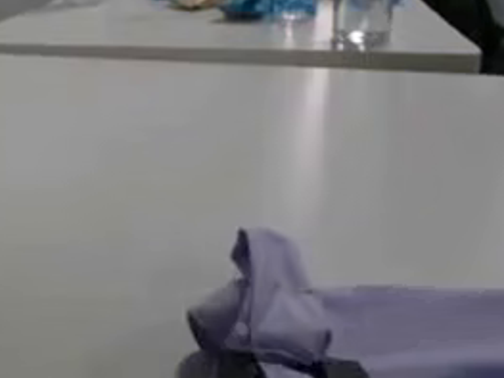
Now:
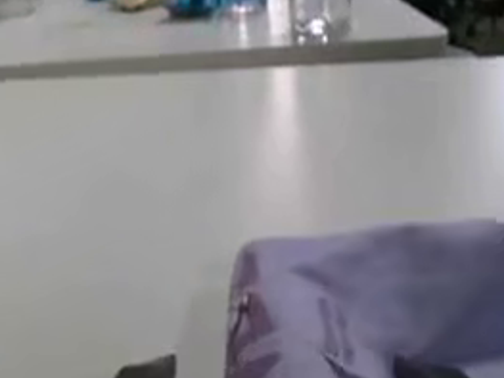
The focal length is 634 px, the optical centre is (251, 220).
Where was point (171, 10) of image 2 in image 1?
[225, 11]
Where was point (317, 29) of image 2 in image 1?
[356, 39]
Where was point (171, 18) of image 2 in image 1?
[225, 19]
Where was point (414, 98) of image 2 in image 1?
[430, 104]
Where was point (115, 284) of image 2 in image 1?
[125, 222]
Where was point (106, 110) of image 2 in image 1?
[147, 88]
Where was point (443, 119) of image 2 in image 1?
[451, 124]
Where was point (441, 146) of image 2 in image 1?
[442, 145]
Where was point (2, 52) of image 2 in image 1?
[66, 34]
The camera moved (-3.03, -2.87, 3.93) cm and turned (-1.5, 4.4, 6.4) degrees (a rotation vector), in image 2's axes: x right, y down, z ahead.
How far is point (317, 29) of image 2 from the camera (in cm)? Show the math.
Match in image 1: (356, 39)
Lens distortion: small
With the camera's turn undone = (356, 39) rotated by (1.5, -4.4, -6.4) degrees = (286, 15)
Shift in x = 286 − 317 = -31 px
Pixels from centre = 286 − 251 = 35 px
Depth = (focal length × move right − pixels from centre × move ahead) ÷ shift = (634 × (-3.03) − 35 × 3.93) ÷ (-31) = (-1921.02 − 137.55) ÷ (-31) = -2058.57 ÷ (-31) = 66.4 cm
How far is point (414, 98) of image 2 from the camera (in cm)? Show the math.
Match in image 1: (430, 104)
Lens distortion: small
With the camera's turn undone = (430, 104) rotated by (1.5, -4.4, -6.4) degrees = (365, 73)
Shift in x = 365 − 414 = -49 px
Pixels from centre = 365 − 251 = 114 px
Depth = (focal length × move right − pixels from centre × move ahead) ÷ shift = (634 × (-3.03) − 114 × 3.93) ÷ (-49) = (-1921.02 − 448.02) ÷ (-49) = -2369.04 ÷ (-49) = 48.3 cm
